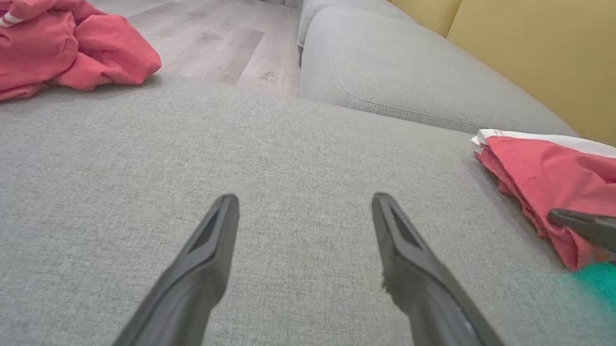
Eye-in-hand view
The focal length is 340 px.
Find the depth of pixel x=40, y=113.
26.9 cm
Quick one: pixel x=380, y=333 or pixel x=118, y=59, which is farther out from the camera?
pixel x=118, y=59
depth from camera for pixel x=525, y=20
104.6 cm
